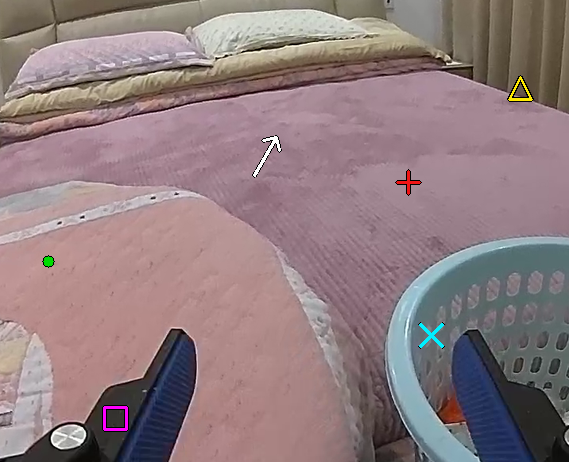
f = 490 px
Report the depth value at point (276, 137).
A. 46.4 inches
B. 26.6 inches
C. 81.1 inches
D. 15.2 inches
A.
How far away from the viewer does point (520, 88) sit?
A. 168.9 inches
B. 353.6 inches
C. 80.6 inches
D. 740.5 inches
C.
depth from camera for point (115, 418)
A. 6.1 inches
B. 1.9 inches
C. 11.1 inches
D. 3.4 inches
D.
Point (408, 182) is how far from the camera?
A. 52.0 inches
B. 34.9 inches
B.
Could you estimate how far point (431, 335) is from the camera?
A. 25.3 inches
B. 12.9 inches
B.
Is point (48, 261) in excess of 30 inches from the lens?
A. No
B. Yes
A.
